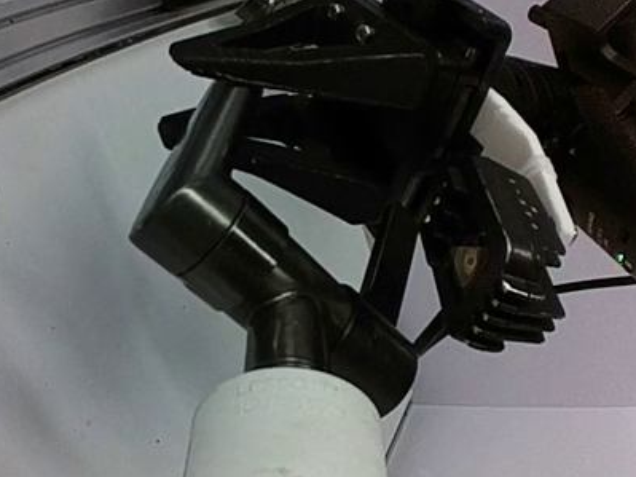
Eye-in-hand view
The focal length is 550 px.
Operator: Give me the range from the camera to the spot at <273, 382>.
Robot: 90 millimetres
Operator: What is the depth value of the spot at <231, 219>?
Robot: 123 millimetres
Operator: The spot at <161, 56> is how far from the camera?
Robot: 498 millimetres
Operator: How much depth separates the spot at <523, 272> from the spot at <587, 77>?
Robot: 107 millimetres
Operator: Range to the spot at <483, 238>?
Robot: 139 millimetres
